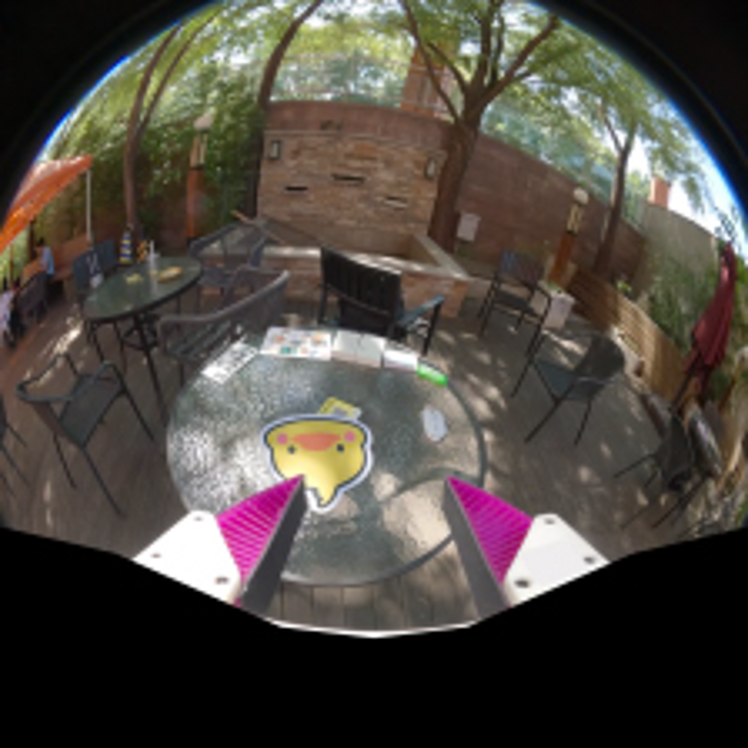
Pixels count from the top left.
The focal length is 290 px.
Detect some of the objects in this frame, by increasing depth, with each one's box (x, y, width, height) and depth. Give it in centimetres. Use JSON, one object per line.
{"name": "white box", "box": [501, 514, 107, 90], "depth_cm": 7.0}
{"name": "round glass table", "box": [167, 354, 317, 230], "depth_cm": 50.4}
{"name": "yellow duck placemat", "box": [260, 414, 114, 100], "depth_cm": 59.5}
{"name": "green packet", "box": [417, 361, 30, 23], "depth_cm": 86.2}
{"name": "black metal chair", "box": [157, 267, 134, 110], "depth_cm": 98.0}
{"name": "black metal chair", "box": [317, 247, 127, 107], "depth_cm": 135.7}
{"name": "black metal chair", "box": [511, 331, 113, 113], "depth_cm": 150.7}
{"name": "black metal chair", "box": [187, 220, 80, 91], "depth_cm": 215.7}
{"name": "black metal chair", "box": [478, 250, 73, 101], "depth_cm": 273.6}
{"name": "white box", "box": [457, 214, 24, 26], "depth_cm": 417.8}

